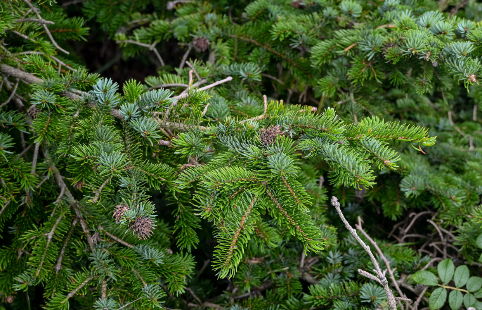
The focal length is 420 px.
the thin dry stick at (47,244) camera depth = 74.8 centimeters
